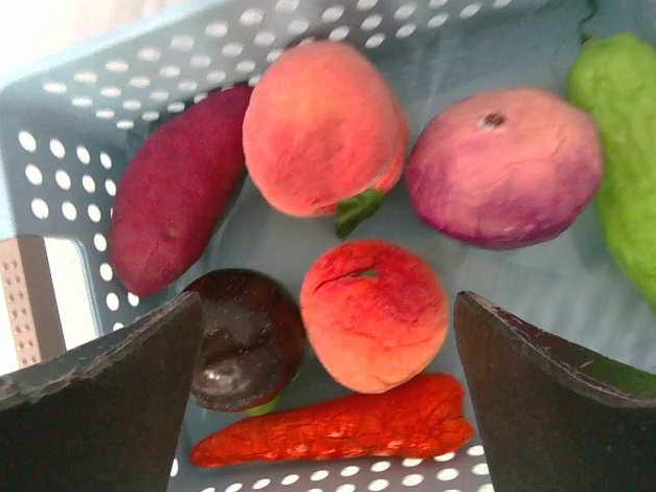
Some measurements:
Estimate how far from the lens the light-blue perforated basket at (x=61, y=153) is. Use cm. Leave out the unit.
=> 20.5
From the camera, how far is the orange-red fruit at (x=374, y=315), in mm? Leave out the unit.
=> 171
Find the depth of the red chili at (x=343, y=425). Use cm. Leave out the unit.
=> 19.7
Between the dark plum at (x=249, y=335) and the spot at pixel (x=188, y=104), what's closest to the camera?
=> dark plum at (x=249, y=335)
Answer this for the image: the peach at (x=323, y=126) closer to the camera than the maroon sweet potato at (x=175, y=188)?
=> yes
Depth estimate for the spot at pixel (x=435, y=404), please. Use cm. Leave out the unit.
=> 19.1
